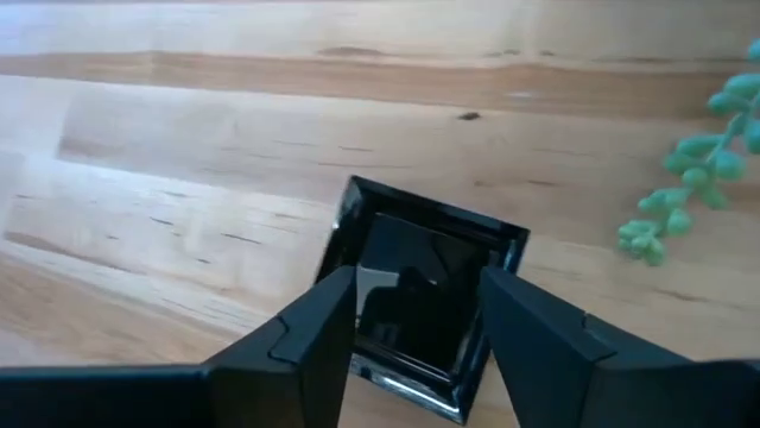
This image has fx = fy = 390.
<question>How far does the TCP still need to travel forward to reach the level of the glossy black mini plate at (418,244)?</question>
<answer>1.0 inches</answer>
